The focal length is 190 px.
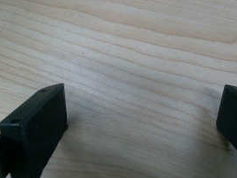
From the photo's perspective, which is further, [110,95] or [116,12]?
[116,12]

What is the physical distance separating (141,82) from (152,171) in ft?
0.158

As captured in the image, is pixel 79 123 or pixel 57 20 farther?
pixel 57 20

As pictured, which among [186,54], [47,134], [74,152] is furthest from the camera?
[186,54]

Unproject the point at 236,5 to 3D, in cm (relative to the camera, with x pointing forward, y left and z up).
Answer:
(13.9, -9.0, 6.3)

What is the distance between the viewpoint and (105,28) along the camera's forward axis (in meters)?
0.132

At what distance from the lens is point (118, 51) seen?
4.82 inches

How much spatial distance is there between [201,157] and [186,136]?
12 mm

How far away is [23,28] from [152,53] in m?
0.092

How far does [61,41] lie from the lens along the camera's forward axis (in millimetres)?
128

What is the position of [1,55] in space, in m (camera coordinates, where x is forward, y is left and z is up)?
(0.124, 0.077, 0.022)

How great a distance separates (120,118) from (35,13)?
10.3 centimetres

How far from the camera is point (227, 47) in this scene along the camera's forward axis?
12.2cm

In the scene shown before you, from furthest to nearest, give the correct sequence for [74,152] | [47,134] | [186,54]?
1. [186,54]
2. [74,152]
3. [47,134]

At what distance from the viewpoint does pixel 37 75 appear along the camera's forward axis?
116 millimetres

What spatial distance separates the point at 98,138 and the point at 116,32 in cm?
7.3

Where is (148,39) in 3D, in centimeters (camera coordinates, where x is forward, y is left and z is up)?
(12.6, -2.1, 3.3)

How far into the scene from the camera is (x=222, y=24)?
0.131m

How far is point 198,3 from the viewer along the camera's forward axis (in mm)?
141

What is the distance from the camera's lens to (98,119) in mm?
102

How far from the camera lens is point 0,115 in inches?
4.14

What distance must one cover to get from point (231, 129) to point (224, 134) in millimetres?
15

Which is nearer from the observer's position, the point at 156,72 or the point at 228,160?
the point at 228,160
